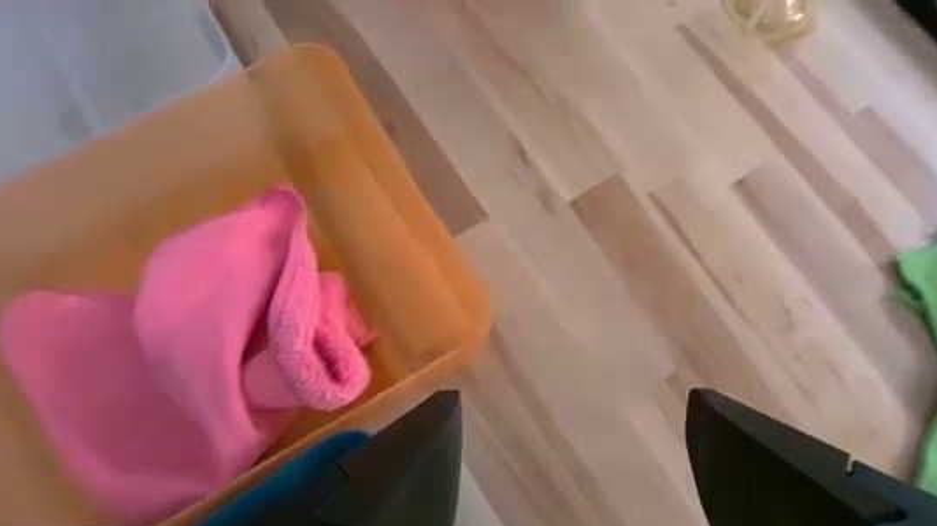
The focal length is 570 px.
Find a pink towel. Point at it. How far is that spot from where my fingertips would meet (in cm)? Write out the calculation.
Where the fingertips would meet: at (582, 415), depth ~ 10.9 cm
Pink towel: at (169, 374), depth ~ 24.2 cm
Ahead = object depth - fingertip depth = 24.2 - 10.9 = 13.3 cm
Right of the fingertips ~ -16.5 cm
Down from the fingertips ~ 0.5 cm
Straight-line distance = sqrt(ahead**2 + right**2 + down**2) = sqrt(13.3**2 + (-16.5)**2 + 0.5**2) = 21.2 cm
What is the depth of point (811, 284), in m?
0.335
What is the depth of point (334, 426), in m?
0.264
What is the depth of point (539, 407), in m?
0.315
